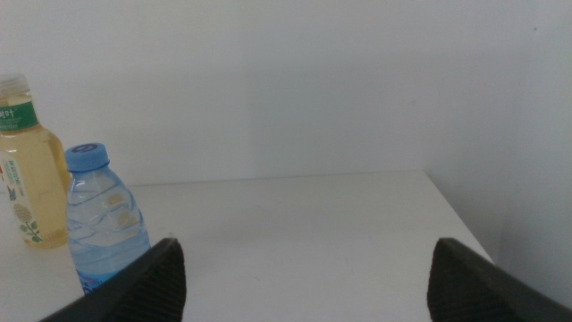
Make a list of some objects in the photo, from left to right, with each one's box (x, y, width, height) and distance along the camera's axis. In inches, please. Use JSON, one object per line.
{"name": "yellow liquid bottle", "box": [0, 74, 71, 175], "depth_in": 18.3}
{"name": "clear plastic water bottle", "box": [65, 143, 85, 151], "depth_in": 13.4}

